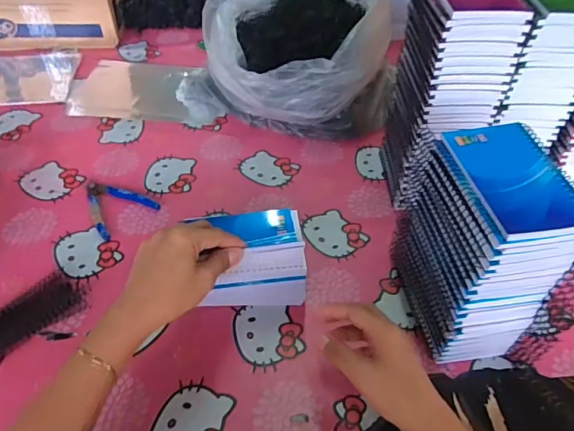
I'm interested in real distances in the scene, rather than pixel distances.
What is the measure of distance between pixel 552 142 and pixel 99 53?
2.772ft

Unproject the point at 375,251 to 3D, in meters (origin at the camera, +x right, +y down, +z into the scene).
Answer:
(0.116, 0.047, 0.600)

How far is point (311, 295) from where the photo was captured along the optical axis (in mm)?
552

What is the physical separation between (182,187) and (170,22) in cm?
52.8

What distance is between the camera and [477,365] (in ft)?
1.619

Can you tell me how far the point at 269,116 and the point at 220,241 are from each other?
0.342 metres

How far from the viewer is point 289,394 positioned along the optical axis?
47.5cm

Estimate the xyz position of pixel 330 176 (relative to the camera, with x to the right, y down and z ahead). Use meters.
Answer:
(0.067, -0.060, 0.699)

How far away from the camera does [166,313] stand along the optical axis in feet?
1.293

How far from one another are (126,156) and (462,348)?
1.824 feet

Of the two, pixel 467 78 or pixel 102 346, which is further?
pixel 467 78

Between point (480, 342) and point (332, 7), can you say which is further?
point (332, 7)

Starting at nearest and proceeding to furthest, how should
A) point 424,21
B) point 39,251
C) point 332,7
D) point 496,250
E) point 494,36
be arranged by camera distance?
point 496,250 → point 494,36 → point 424,21 → point 39,251 → point 332,7

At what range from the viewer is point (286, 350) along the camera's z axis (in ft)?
1.661

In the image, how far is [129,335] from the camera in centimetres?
37.9

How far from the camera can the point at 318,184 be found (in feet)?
2.251

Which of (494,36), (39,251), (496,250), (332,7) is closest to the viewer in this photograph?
(496,250)

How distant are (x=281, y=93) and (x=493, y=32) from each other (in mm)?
328

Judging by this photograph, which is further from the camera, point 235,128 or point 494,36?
point 235,128

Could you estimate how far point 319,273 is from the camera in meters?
0.576

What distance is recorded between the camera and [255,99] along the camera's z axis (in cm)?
72.2

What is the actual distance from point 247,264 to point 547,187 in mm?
287

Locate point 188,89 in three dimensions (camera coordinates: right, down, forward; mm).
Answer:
(-175, -225, 829)
